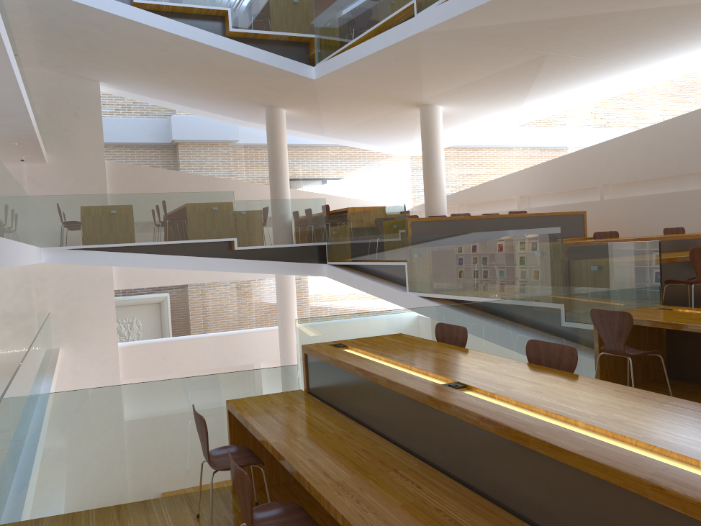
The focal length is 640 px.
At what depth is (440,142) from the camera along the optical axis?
12296mm

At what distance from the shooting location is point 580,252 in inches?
242

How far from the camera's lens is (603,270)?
233 inches

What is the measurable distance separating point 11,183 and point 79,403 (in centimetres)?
392

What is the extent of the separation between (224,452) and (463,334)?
1649 millimetres

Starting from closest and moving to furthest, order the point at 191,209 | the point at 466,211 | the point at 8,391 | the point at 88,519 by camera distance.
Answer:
the point at 88,519
the point at 8,391
the point at 191,209
the point at 466,211

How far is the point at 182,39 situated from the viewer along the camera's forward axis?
10.3 meters

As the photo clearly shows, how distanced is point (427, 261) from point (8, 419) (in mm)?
5613

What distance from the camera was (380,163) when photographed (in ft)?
54.9

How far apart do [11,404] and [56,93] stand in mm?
11297

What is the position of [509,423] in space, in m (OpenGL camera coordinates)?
(0.56, -0.57, -2.26)

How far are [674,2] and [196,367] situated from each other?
11.7 metres

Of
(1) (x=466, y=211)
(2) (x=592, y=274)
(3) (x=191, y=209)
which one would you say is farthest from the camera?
(1) (x=466, y=211)

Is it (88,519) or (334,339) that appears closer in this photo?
(88,519)

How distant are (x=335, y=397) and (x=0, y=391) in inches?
290

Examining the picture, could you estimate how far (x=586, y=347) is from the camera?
5.16 meters

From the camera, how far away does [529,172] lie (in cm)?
1245

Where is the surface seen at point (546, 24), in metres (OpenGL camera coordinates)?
(2.41, 2.92, -7.88)

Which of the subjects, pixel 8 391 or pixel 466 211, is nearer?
pixel 8 391

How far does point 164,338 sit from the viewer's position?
48.0 feet

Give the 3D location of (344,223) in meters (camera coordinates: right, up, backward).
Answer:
(-0.10, 0.65, -10.48)

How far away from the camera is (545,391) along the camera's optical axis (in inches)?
106

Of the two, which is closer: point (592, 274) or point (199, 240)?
point (592, 274)
